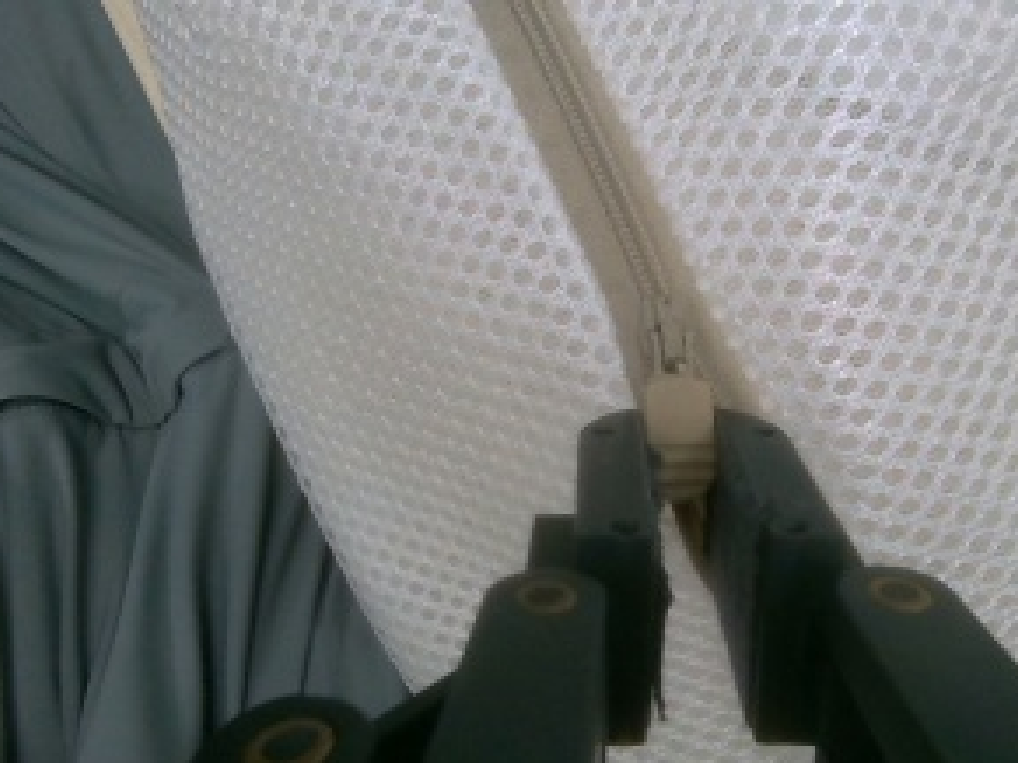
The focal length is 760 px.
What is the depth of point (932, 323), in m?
0.129
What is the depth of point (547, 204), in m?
0.098
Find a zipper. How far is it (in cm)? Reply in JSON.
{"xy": [617, 218], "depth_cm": 9.9}
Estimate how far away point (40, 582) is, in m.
0.214
